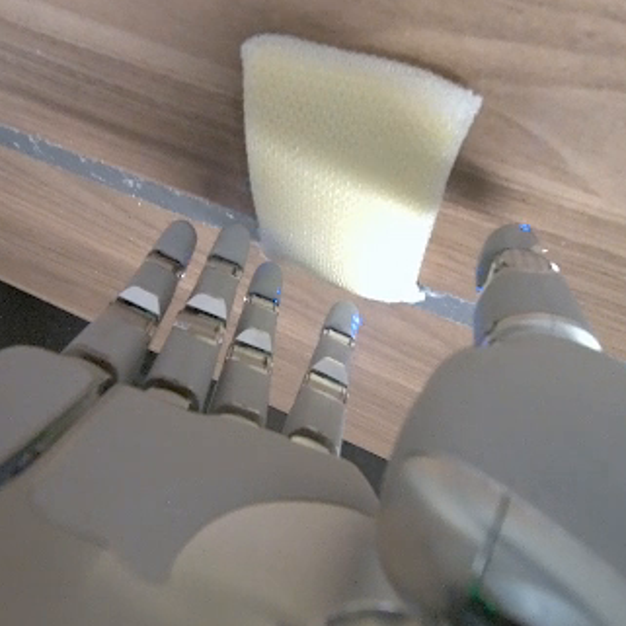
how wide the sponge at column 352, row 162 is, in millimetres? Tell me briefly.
72 mm or so.

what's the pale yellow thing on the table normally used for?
wiping or cleaning

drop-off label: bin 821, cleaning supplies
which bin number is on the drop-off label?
bin 821

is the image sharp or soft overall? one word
soft

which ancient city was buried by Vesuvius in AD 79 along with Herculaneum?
Pompeii

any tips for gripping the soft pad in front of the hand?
pinch it gently by an edge

